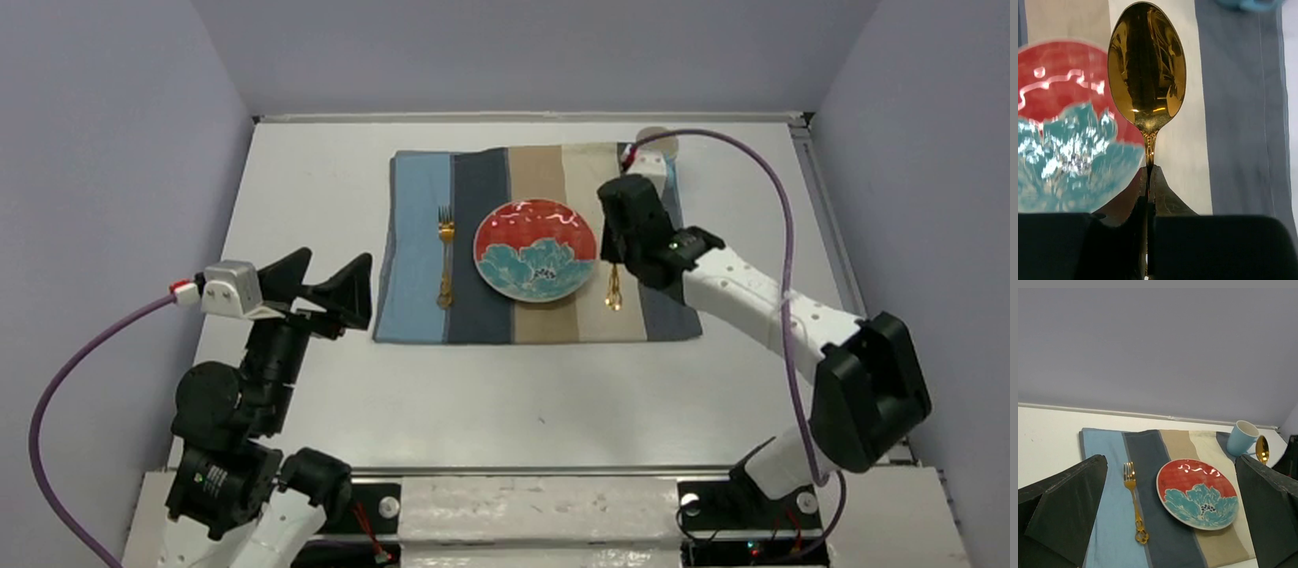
the surface at column 1257, row 395 distance to camera: 89.4 cm.
the surface at column 1086, row 301 camera depth: 59.0 cm.
camera-to-surface at column 1053, row 507 distance: 9.2 cm.
the blue cup near column 1243, row 437 distance to camera: 71.3 cm.
the surface at column 1109, row 369 z distance from camera: 71.1 cm.
the surface at column 1092, row 396 camera range: 75.6 cm.
the surface at column 1228, row 475 depth: 67.2 cm.
